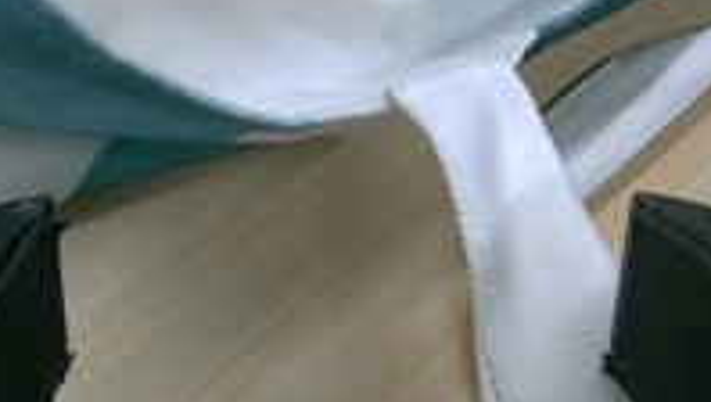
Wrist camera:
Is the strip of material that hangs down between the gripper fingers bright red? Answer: No, it is white.
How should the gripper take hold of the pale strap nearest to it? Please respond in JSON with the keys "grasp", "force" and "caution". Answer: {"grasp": "pinch the strap across its width, between its two long edges", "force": "gentle but firm enough to prevent slipping", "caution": "the strap is flexible and may fold or shift when touched"}
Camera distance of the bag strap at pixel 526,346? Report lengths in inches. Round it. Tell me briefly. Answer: Estimated at 4 inches.
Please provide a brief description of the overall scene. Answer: The photograph is a close view of a fabric item in white and teal, with a white strap extending from it towards the camera. The item rests on a light brown surface that resembles wood. Two black gripper fingers are visible at the left and right edges.
